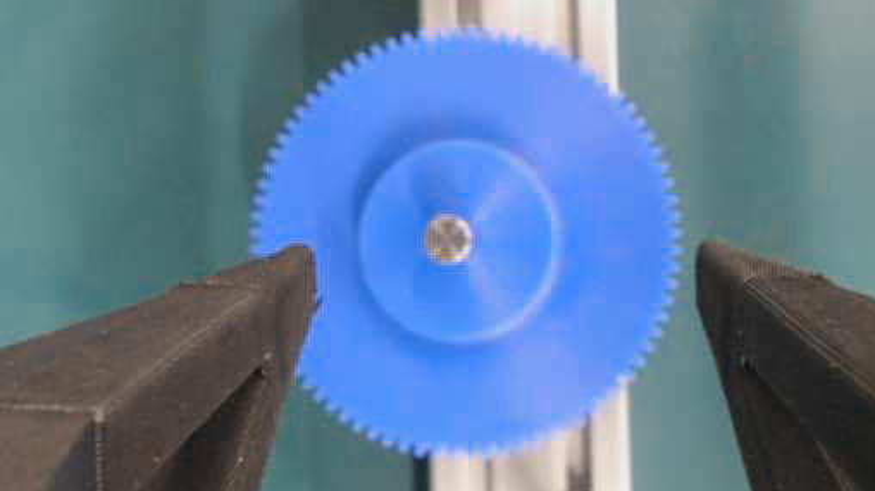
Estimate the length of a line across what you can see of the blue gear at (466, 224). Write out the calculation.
True size ≈ 12.4 cm
Edges: (397, 40), (546, 437)
Size in the image = sqrt((546 - 397)^2 + (437 - 40)^2) = 424 px
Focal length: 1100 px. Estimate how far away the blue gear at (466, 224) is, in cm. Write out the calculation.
Depth = focal length * true size / size in the image = 1100 * 12.4 / 424 = 32.2 cm
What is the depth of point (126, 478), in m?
0.105
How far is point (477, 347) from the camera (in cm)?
31.4
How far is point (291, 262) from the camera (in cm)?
15.3
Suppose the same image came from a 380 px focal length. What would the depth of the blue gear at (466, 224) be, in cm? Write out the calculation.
Depth = focal length * true size / size in the image = 380 * 12.4 / 424 = 11.1 cm
